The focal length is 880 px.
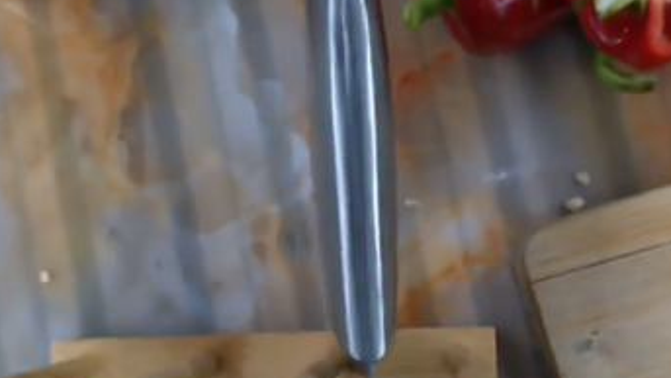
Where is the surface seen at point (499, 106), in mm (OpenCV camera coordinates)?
(60, -30, 324)

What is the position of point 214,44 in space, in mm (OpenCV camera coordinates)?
(-46, -55, 338)

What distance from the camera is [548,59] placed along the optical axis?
323mm

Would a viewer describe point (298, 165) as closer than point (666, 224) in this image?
No

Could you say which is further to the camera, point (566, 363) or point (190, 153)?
point (190, 153)

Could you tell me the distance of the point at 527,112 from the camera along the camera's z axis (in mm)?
322

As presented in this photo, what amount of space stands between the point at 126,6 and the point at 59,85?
3.9 cm

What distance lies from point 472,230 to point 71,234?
0.494ft

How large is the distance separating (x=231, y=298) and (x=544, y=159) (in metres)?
0.125

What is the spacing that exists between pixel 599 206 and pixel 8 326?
0.223 m

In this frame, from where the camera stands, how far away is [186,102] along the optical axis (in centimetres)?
33.6

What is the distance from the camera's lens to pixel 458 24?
29.5 centimetres

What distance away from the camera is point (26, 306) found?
33.4 centimetres

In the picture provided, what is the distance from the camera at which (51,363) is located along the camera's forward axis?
318 mm

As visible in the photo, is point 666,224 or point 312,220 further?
point 312,220

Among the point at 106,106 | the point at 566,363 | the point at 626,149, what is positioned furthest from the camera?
the point at 106,106

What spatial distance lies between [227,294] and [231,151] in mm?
53

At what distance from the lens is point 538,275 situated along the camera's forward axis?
299mm

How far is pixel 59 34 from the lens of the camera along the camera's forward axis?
13.56 inches

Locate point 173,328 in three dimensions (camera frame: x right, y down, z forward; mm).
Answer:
(-60, 52, 327)

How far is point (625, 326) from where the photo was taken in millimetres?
294

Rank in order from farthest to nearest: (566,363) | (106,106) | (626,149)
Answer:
(106,106), (626,149), (566,363)

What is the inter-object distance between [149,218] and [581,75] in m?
0.168
